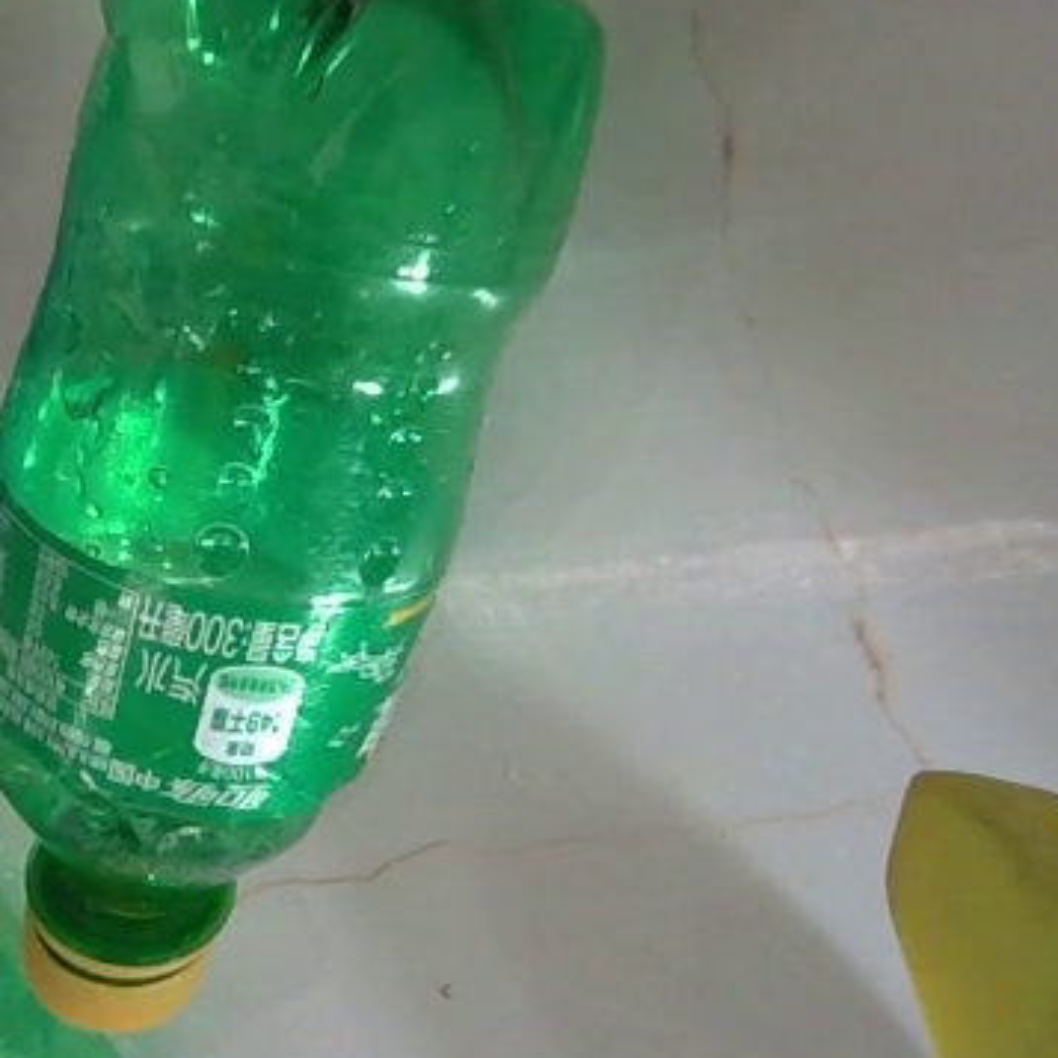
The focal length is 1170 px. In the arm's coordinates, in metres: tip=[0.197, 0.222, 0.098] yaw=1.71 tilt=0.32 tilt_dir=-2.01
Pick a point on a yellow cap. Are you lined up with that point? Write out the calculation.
Yellow cap: at (117, 988)
Spot straight below the gripper: (544, 478)
Gap right in the image: about -0.055 m
Gap up in the image: about -0.072 m
Image right, in the arm's axes = (cos(yaw), sin(yaw)) = (cos(1.71), sin(1.71)) = (-0.139, 0.990)
Image up, in the arm's axes = (-sin(yaw), cos(yaw)) = (-0.990, -0.139)
Move = gap right * image right + gap up * image up = -0.055 * (-0.139, 0.990) + (-0.072) * (-0.990, -0.139) = (0.079, -0.044) m
Goal = tip + move = (0.197, 0.222) + (0.079, -0.044) = (0.276, 0.178) m
Length of the move = sqrt(0.079^2 + (-0.044)^2) = 0.090 m
Lined up (within 0.02 m)? 0.090 >= 0.02, so no
